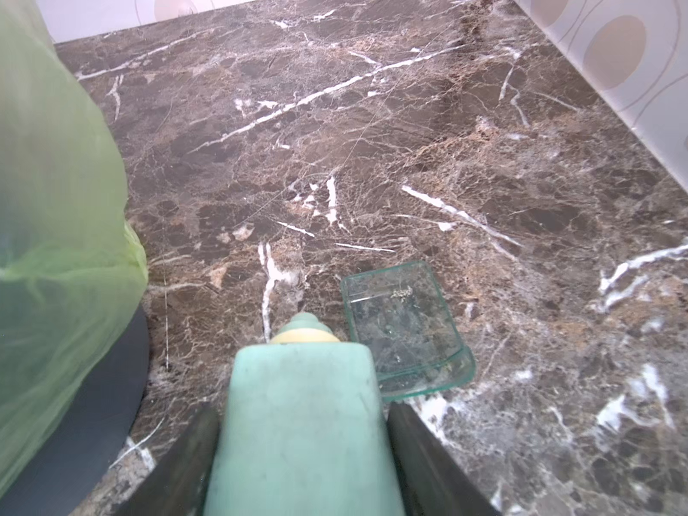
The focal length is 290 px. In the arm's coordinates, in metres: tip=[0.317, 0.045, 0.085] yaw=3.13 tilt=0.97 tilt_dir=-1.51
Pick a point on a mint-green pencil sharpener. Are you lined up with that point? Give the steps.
Mint-green pencil sharpener: at (296, 425)
Spot straight below the gripper: (308, 421)
Gap right in the picture ≈ -0.001 m
Gap up in the picture ≈ -0.001 m
Picture right, in the arm's axes = (cos(yaw), sin(yaw)) = (cos(3.13), sin(3.13)) = (-1.000, 0.012)
Picture up, in the arm's axes = (-sin(yaw), cos(yaw)) = (-0.012, -1.000)
Move = gap right × picture right + gap up × picture up = -0.001 × (-1.000, 0.012) + (-0.001) × (-0.012, -1.000) = (0.001, 0.001) m
Goal = tip + move = (0.317, 0.045) + (0.001, 0.001) = (0.318, 0.046) m
Distance to move = √(0.001² + 0.001²) = 0.001 m
Lined up (within 0.02 m)? 0.001 < 0.02, so yes
